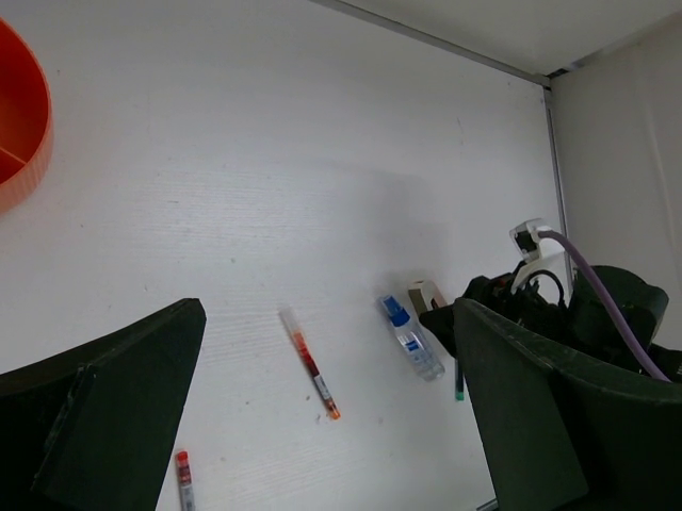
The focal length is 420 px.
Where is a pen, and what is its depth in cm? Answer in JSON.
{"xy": [288, 316], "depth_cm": 46.4}
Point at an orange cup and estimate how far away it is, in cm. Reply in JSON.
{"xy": [25, 91], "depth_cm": 29.9}
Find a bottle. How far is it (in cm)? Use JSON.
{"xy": [424, 361], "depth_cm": 53.2}
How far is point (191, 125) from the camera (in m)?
0.428
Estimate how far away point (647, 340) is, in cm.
34.5
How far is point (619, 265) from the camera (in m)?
0.785
